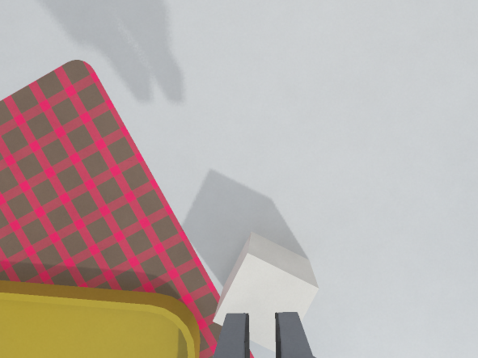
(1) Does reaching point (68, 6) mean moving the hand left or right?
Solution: left
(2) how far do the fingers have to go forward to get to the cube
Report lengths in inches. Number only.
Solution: 3
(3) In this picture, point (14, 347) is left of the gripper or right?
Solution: left
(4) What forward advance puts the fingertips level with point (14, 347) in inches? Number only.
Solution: 5
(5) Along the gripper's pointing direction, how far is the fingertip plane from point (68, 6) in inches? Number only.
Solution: 5
